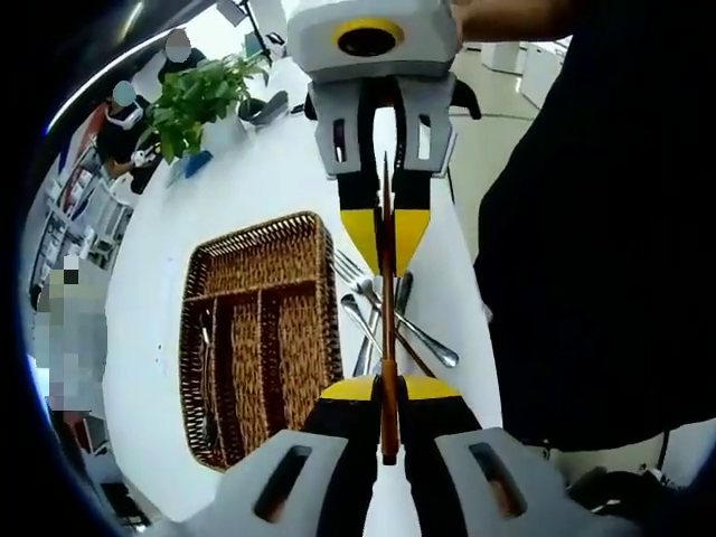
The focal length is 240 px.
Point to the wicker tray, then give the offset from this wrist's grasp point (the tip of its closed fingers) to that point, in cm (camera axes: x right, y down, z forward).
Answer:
(260,318), offset (-14.1, 0.1, 13.3)

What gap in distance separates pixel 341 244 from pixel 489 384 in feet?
0.882

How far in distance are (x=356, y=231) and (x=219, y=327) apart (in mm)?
269

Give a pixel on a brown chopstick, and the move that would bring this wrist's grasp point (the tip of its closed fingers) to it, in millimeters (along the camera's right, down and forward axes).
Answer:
(387, 302), offset (8, -34, 20)

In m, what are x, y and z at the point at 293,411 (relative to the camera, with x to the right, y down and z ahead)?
(-0.107, 0.169, 0.247)

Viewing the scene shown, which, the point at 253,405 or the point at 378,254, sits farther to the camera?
the point at 253,405

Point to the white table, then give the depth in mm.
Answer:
(269,179), 421 mm

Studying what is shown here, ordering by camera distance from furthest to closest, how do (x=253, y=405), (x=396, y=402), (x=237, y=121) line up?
(x=237, y=121)
(x=253, y=405)
(x=396, y=402)

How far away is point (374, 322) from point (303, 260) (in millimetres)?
136

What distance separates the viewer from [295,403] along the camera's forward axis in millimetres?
251

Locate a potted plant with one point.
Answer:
(201, 94)

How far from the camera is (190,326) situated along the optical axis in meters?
0.285

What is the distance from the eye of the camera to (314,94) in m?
0.105

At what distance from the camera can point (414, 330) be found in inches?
10.72

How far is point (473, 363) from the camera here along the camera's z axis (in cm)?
24.9

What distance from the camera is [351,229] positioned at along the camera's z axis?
140 millimetres

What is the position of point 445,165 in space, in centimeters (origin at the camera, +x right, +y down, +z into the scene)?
(3.8, -6.2, 11.9)

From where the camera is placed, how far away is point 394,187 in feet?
0.416

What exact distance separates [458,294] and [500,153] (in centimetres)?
153.9

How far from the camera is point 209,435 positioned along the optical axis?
228 mm

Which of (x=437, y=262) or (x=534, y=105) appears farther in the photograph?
(x=534, y=105)
